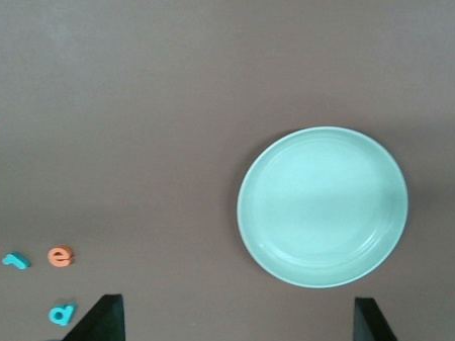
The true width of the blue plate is 19.7 cm.
